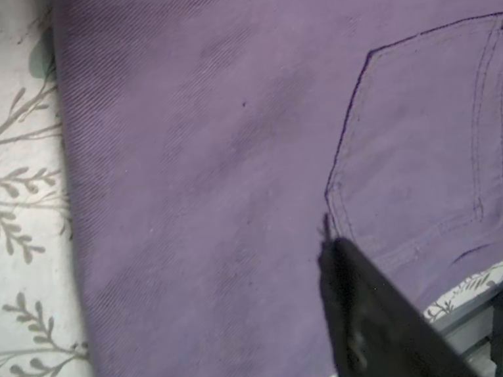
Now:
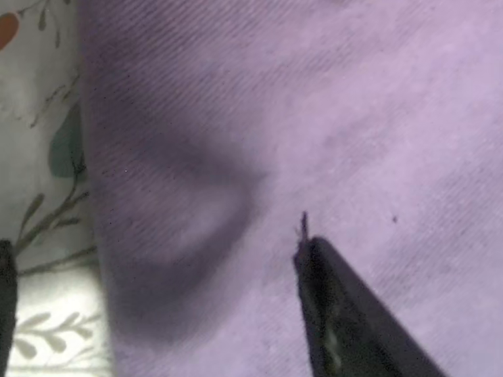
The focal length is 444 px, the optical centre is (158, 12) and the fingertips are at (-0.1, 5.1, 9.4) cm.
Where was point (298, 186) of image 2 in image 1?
[185, 80]
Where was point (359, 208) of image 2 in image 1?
[222, 96]
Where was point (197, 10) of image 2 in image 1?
out of view
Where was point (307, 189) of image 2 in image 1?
[191, 83]
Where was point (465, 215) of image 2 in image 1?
[285, 102]
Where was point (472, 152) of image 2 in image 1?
[289, 63]
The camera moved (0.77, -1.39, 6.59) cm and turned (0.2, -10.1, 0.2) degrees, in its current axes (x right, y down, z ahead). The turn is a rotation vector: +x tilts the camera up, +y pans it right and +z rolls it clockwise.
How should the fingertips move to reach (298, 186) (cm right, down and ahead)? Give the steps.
Same point in image 1: (185, 80)
Lens distortion: small
With the camera's turn undone = (185, 80) rotated by (-0.2, 10.1, -0.2) degrees = (266, 83)
Parallax in y = 83 - 186 = -103 px
Pixels from centre = 83 - 12 = 71 px
Depth = (focal length * move down - pixels from centre * move ahead) / parallax = (444 * (-1.39) - 71 * 6.59) / (-103) = (-617.16 - 467.89) / (-103) = -1085.05 / (-103) = 10.5 cm
Right of the camera ≈ 3.3 cm
Down from the camera ≈ 3.9 cm
From the fingertips = (right, down, depth) - fingertips = (3.3, 3.9, 10.5) - (-0.1, 5.1, 9.4) = (3.4, -1.2, 1.1) cm
Between the fingers? maybe
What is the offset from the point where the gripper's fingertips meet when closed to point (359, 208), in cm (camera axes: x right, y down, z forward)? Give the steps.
Same point in image 1: (222, 96)
Lens distortion: small
With the camera's turn undone = (222, 96) rotated by (-0.2, 10.1, -0.2) degrees = (305, 101)
Parallax in y = 101 - 208 = -107 px
Pixels from centre = 101 - 12 = 89 px
Depth = (focal length * move down - pixels from centre * move ahead) / parallax = (444 * (-1.39) - 89 * 6.59) / (-107) = (-617.16 - 586.51) / (-107) = -1203.67 / (-107) = 11.2 cm
Right of the camera ≈ 5.1 cm
Down from the camera ≈ 4.6 cm
From the fingertips = (right, down, depth) - fingertips = (5.1, 4.6, 11.2) - (-0.1, 5.1, 9.4) = (5.2, -0.5, 1.8) cm
Between the fingers? no
